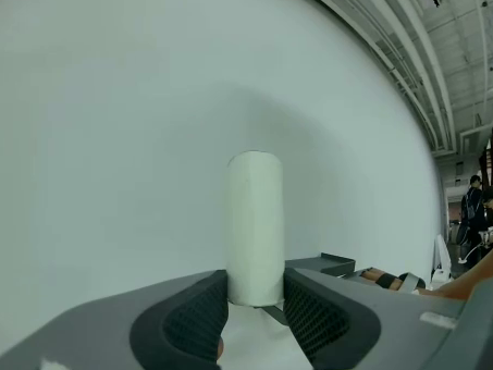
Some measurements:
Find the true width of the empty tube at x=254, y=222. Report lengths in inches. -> 1.5 in.
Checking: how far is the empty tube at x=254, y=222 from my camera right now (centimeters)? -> 10.3 cm.
